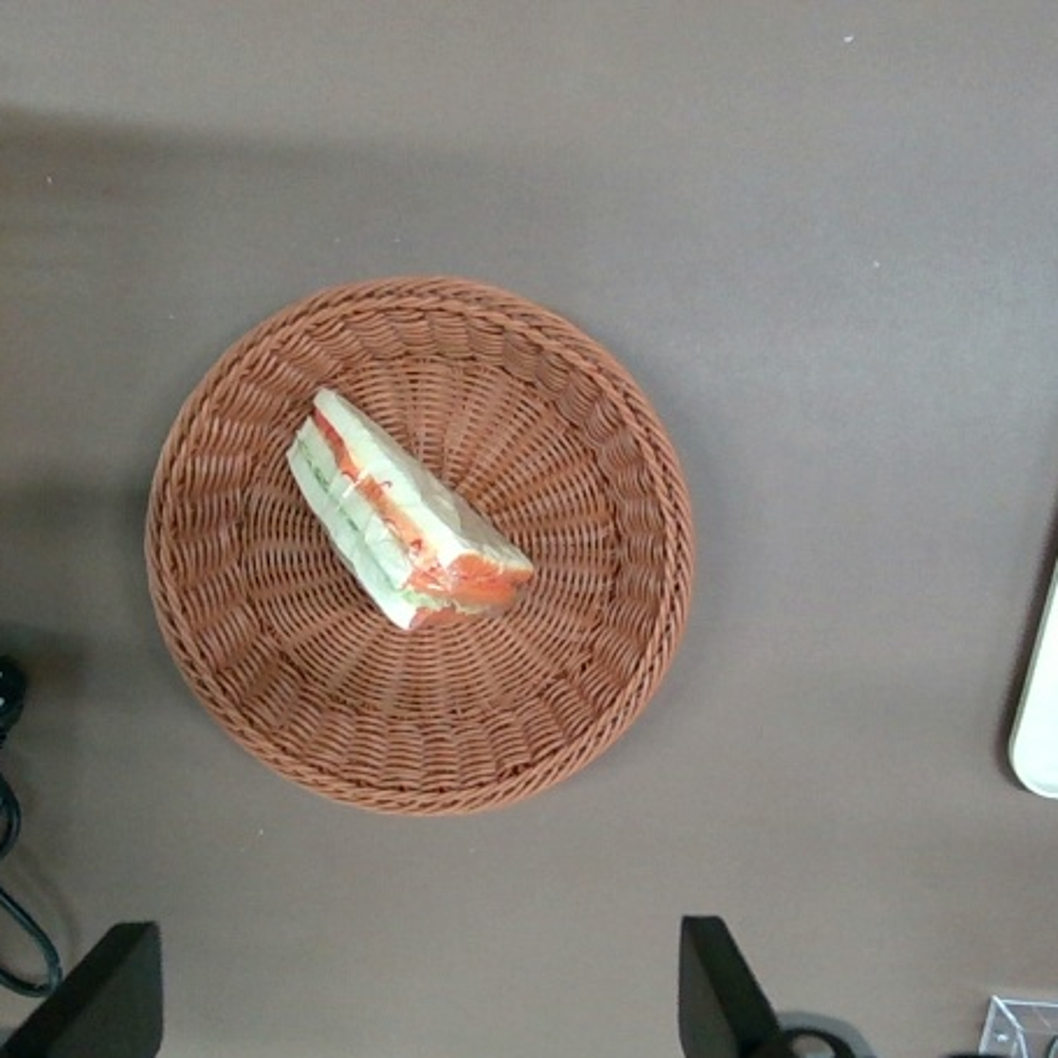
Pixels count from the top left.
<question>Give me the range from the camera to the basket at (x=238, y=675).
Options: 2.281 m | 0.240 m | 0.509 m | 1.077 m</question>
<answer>0.509 m</answer>
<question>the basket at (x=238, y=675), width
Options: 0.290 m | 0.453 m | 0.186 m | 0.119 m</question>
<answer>0.290 m</answer>
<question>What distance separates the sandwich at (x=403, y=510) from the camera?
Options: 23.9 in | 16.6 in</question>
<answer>16.6 in</answer>
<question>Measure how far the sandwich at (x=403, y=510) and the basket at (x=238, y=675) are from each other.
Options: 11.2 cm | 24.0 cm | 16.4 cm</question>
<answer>16.4 cm</answer>
